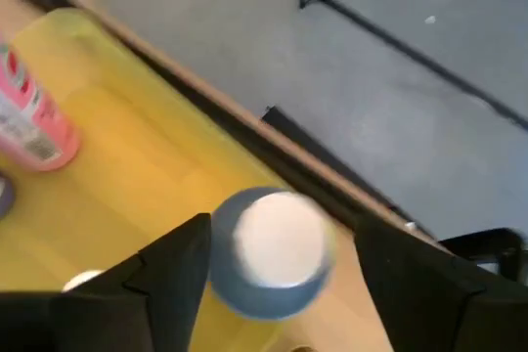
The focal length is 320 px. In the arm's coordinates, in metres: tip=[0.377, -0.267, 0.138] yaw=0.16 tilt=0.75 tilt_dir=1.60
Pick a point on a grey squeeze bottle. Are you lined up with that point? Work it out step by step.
Grey squeeze bottle: at (273, 248)
Going straight down, the gripper lands at: (287, 227)
Offset right in the picture: about -0.007 m
Offset up in the picture: about -0.009 m
Picture right, in the arm's axes = (cos(yaw), sin(yaw)) = (cos(0.16), sin(0.16)) = (0.987, 0.159)
Picture up, in the arm's axes = (-sin(yaw), cos(yaw)) = (-0.159, 0.987)
Move = offset right * picture right + offset up * picture up = -0.007 * (0.987, 0.159) + (-0.009) * (-0.159, 0.987) = (-0.005, -0.010) m
New position = tip + move = (0.377, -0.267) + (-0.005, -0.010) = (0.372, -0.277) m
Length of the move = sqrt((-0.005)^2 + (-0.010)^2) = 0.011 m
Lined up (within 0.02 m)? 0.011 < 0.02, so yes
